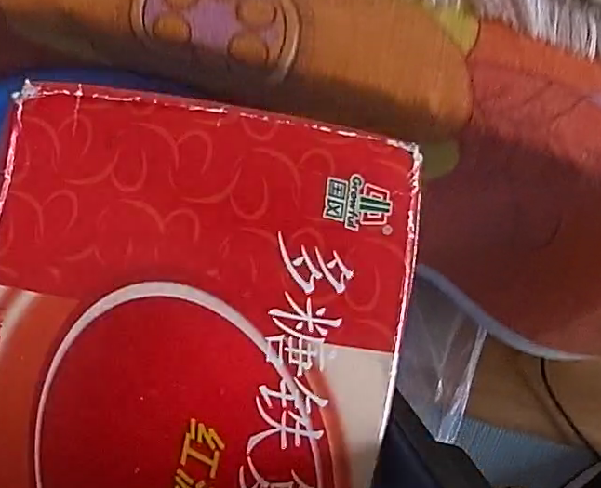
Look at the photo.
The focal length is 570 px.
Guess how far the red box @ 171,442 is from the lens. Around 9.0 cm.
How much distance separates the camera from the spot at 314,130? The camera is 10.1 cm from the spot at 314,130.
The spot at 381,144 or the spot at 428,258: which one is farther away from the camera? The more distant is the spot at 428,258.
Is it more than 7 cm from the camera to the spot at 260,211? Yes
